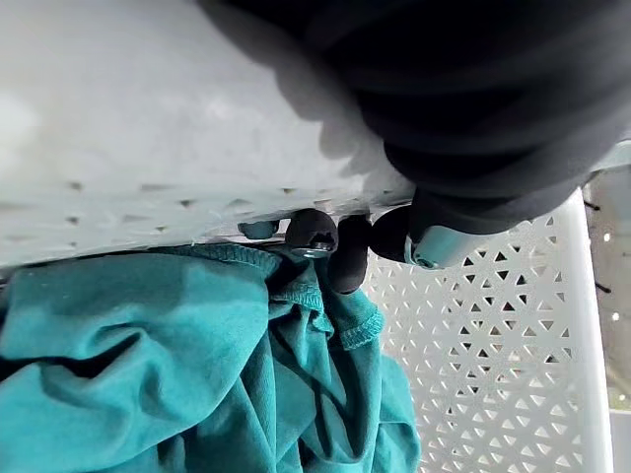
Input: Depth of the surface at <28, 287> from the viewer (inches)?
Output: 3.2
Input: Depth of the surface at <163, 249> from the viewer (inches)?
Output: 4.1
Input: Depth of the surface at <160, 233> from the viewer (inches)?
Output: 3.2
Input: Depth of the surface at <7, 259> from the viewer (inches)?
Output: 2.8
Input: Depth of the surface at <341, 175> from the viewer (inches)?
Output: 2.7
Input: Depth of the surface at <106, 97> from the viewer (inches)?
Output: 1.5
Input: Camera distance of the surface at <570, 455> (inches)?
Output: 6.3
